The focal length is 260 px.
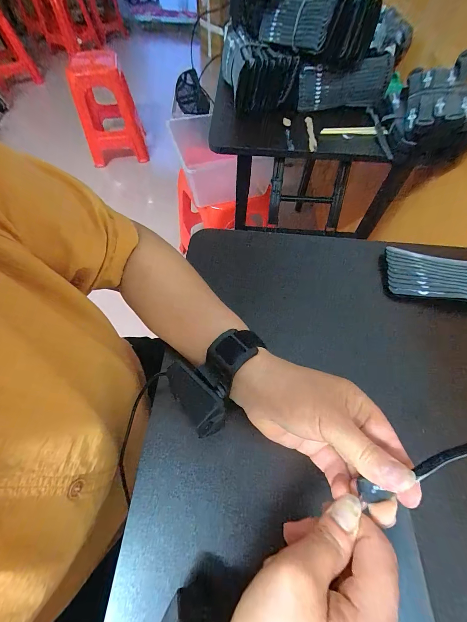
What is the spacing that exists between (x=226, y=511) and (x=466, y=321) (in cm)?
37.5

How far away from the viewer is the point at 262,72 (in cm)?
55.0

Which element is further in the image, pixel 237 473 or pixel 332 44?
pixel 332 44

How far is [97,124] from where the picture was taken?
150.4 centimetres

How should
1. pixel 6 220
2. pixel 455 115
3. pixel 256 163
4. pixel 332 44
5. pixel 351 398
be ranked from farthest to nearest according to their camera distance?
pixel 256 163
pixel 332 44
pixel 455 115
pixel 351 398
pixel 6 220

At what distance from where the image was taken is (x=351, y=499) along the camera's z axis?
17.6cm

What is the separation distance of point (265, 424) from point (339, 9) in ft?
2.271

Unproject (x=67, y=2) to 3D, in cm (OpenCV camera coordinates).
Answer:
(-110.4, -205.5, 173.3)

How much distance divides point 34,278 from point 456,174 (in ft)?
2.354

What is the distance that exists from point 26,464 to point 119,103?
1.807 m

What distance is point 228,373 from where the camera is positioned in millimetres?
222

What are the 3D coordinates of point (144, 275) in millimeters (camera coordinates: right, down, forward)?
(-96, -38, 282)

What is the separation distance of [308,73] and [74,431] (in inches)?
28.23

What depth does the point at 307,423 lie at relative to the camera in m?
0.191

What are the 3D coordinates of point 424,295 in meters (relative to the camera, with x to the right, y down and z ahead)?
(0.254, -0.021, 0.345)

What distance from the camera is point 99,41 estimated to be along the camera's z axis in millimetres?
1854

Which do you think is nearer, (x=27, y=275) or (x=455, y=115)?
(x=27, y=275)

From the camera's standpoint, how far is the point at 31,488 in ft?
0.608

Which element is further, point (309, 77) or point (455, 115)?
point (309, 77)

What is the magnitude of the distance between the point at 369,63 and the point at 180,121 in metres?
0.556

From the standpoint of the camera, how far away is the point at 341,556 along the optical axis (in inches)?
6.13

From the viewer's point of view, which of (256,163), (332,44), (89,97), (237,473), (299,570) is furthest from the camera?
(89,97)

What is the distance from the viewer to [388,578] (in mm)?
143
